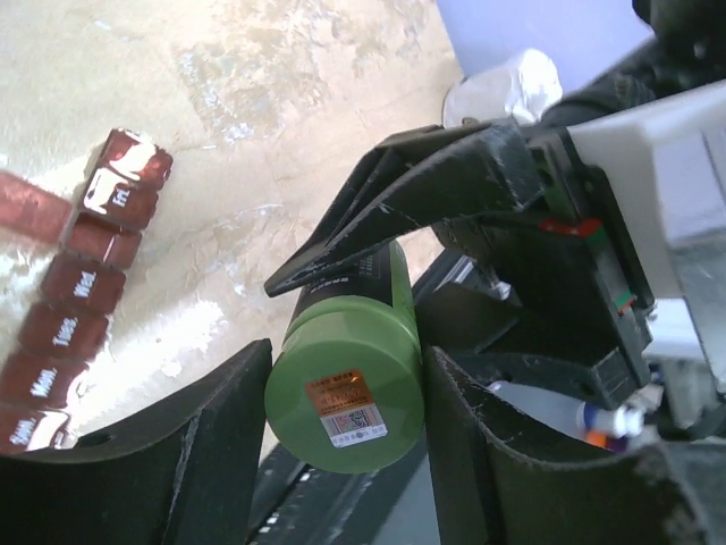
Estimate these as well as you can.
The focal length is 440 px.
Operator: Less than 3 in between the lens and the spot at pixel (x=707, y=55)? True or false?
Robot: false
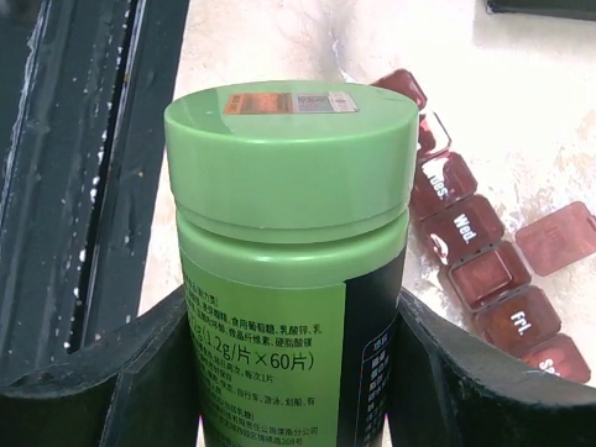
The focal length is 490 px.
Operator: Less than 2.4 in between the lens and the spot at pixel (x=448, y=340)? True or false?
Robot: false
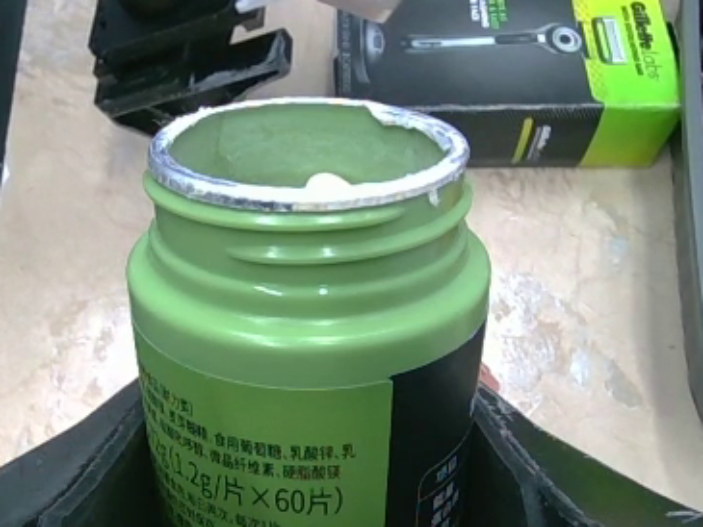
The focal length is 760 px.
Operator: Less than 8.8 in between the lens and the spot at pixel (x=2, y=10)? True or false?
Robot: false
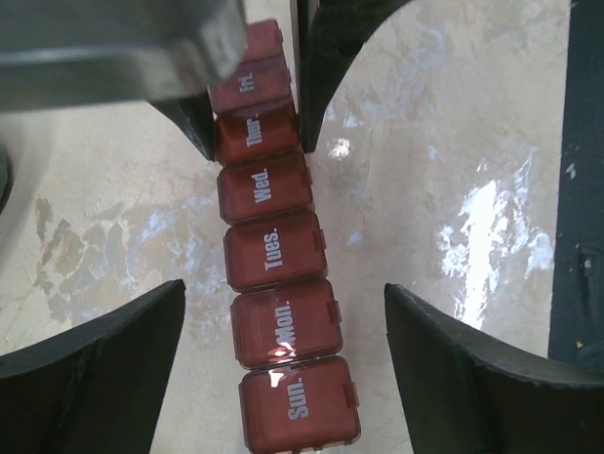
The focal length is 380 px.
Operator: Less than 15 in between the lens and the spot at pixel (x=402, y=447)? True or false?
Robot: true
